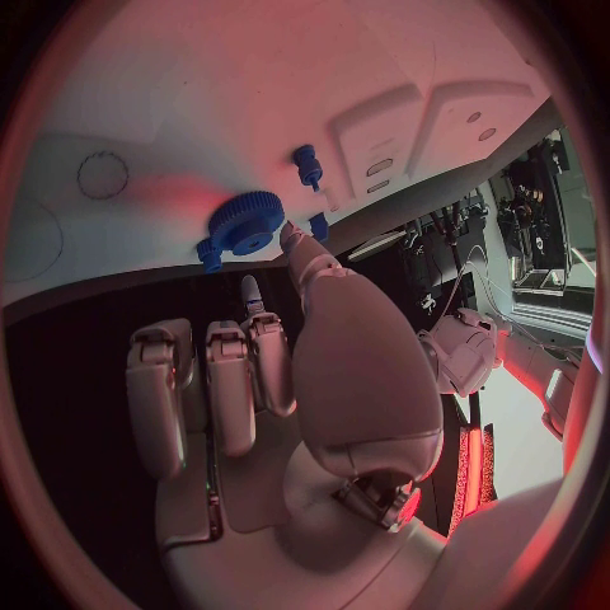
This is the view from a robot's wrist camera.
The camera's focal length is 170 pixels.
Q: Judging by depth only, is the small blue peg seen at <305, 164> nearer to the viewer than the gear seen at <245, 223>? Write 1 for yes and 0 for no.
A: 1
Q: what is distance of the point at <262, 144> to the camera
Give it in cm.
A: 7.0 cm from the camera.
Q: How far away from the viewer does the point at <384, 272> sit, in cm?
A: Estimated at 228.0 cm.
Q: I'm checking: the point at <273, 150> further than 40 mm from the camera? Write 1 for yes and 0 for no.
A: 1
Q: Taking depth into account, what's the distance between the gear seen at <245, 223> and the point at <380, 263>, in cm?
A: ~250.9 cm
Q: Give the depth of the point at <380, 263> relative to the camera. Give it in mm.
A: Depth: 2281 mm.
